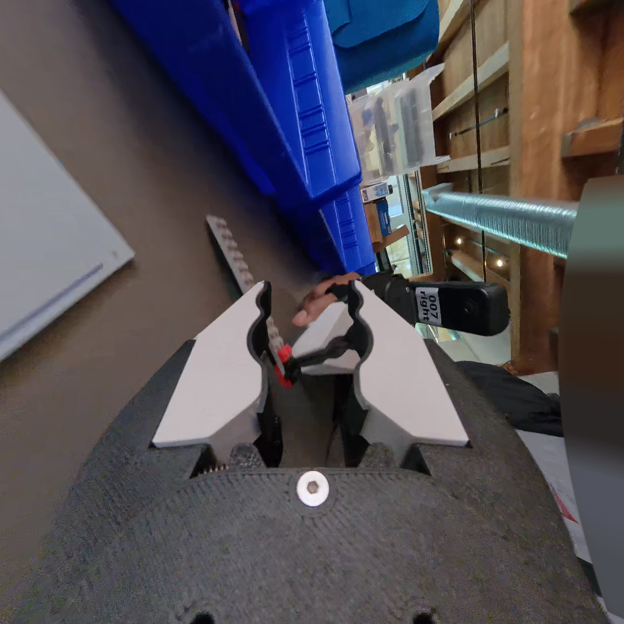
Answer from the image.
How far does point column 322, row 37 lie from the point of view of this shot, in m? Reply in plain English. The z-distance from the camera to point column 322, row 37 is 0.294 metres.
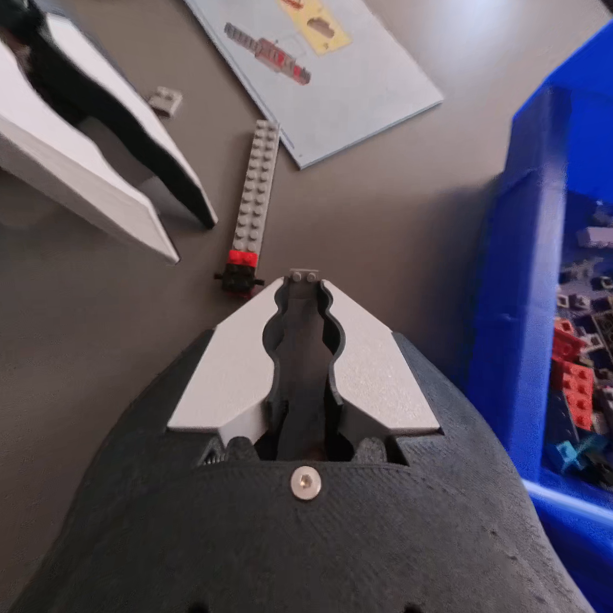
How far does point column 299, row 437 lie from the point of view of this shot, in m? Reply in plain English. The z-distance from the camera to point column 299, row 437 is 0.137 metres.
